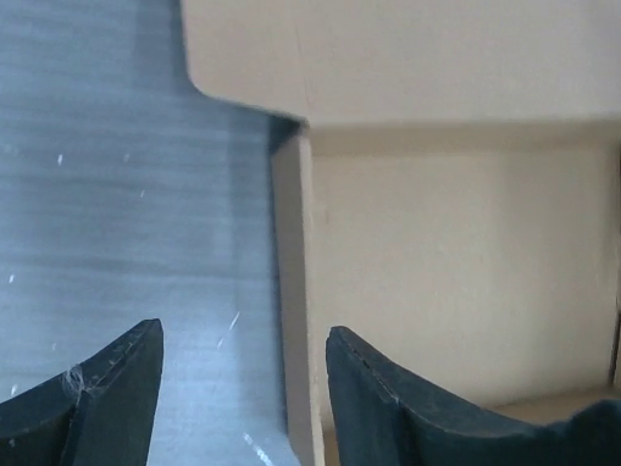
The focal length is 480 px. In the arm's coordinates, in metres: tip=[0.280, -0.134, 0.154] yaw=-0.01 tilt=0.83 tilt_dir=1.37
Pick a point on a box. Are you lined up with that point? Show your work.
Box: at (450, 217)
Where the gripper would land if lowered vertically: (195, 284)
Gap right in the image: about 0.169 m
Gap up in the image: about 0.043 m
Image right, in the arm's axes = (cos(yaw), sin(yaw)) = (cos(-0.01), sin(-0.01)) = (1.000, -0.010)
Image up, in the arm's axes = (-sin(yaw), cos(yaw)) = (0.010, 1.000)
Move = gap right * image right + gap up * image up = 0.169 * (1.000, -0.010) + 0.043 * (0.010, 1.000) = (0.169, 0.041) m
Target = tip + move = (0.280, -0.134) + (0.169, 0.041) = (0.449, -0.093) m
Distance to move = sqrt(0.169^2 + 0.041^2) = 0.174 m
Lined up (within 0.02 m)? 0.174 >= 0.02, so no
